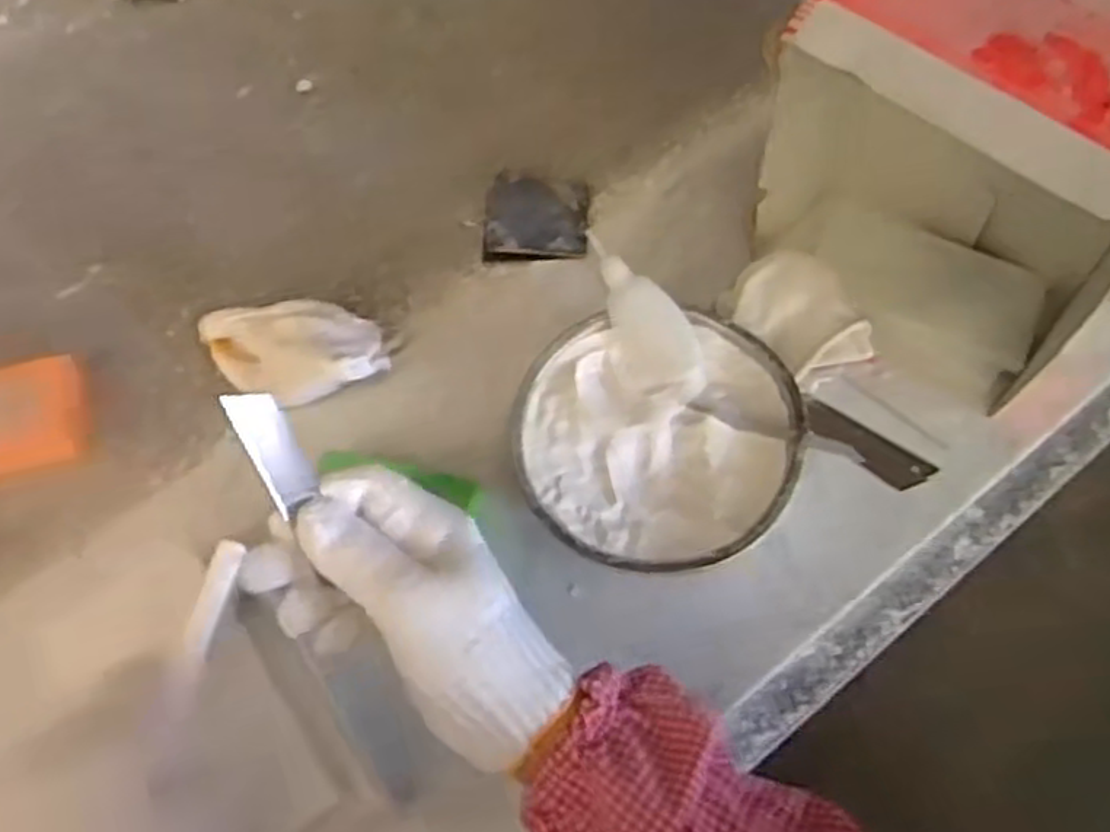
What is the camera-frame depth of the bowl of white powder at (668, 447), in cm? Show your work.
Opposite edges: (511, 441), (805, 441)
Physical size parallel to the image plane ≈ 16.9 cm
Apparent size = 805 - 511 = 294 px
Focal length ≈ 980 px
Depth = focal length · physical size / apparent size = 980 · 16.9 / 294 = 56.3 cm
